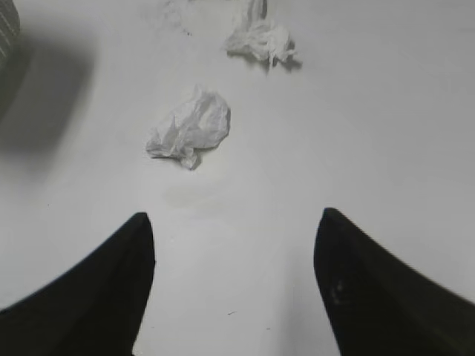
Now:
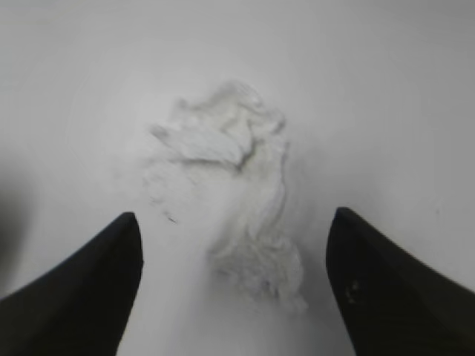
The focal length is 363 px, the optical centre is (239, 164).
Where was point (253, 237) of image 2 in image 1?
[254, 14]
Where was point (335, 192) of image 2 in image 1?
out of view
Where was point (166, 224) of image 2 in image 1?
[193, 28]
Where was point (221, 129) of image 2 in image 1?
out of view
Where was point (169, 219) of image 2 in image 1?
[194, 25]
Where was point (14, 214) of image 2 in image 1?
[92, 45]
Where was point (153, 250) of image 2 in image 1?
[186, 46]
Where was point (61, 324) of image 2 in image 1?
on the gripper
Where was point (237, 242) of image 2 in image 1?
[243, 18]
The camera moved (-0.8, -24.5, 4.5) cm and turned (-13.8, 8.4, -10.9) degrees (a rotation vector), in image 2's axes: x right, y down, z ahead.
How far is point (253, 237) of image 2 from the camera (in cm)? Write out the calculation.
Same point in image 1: (254, 14)
Lens distortion: small
Corrected for the turn = (254, 14) rotated by (13.8, -8.4, 10.9) degrees = (240, -100)
Shift in y = -100 - 237 = -337 px
Pixels from centre = -100 - 164 = -264 px
Depth = (focal length · move down - pixels from centre · move ahead) / shift = (363 · (-24.5) - (-264) · 4.5) / (-337) = (-8893.5 - (-1188)) / (-337) = -7705.5 / (-337) = 22.9 cm
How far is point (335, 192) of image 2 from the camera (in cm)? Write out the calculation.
Same point in image 1: out of view, so can't triangulate
Depth by eye ≈ 24.3 cm
